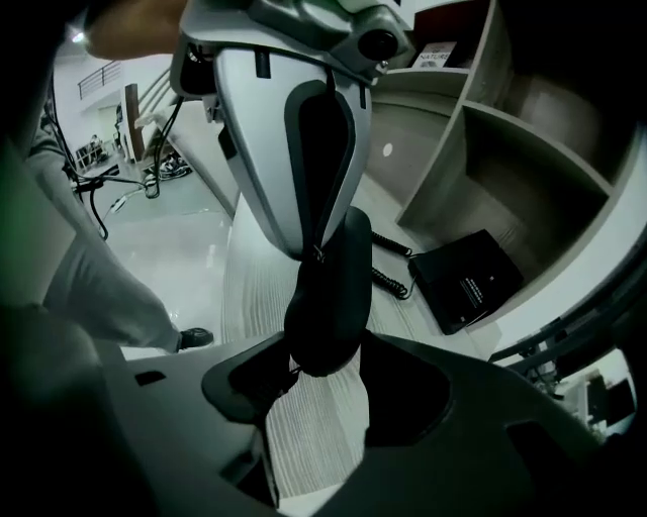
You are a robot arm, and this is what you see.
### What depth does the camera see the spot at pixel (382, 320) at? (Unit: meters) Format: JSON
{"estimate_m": 0.165}

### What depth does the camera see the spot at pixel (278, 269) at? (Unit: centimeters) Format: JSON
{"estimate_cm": 17.8}

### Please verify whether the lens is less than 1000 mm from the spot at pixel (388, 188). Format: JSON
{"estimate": true}

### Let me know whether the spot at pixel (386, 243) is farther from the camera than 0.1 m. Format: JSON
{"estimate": true}

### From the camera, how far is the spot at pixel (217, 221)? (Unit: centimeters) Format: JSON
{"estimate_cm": 89.7}

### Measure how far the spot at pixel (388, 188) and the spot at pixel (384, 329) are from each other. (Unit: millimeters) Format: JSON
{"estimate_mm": 498}

